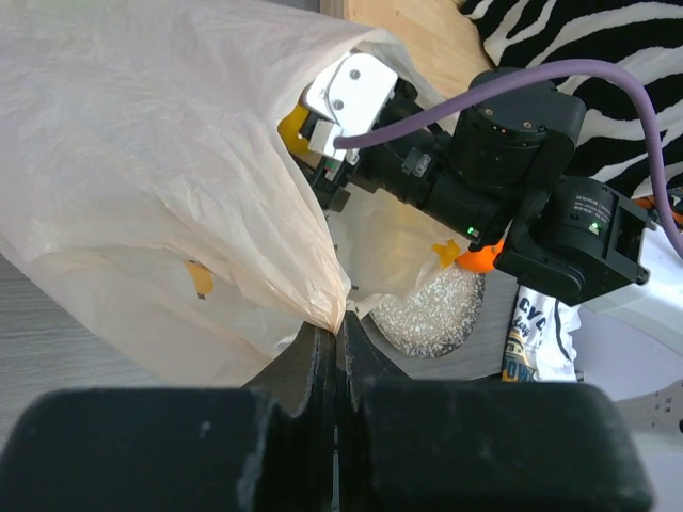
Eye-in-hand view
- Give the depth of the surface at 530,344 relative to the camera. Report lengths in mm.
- It's roughly 728 mm from the lens.
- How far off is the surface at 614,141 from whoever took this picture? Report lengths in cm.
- Approximately 63.7 cm.
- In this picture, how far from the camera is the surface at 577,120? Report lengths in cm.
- 23.3 cm, roughly.
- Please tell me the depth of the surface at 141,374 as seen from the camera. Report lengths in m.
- I'd say 0.361 m.
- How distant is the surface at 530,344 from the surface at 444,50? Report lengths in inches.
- About 20.3 in apart.
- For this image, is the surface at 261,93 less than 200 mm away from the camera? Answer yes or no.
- Yes
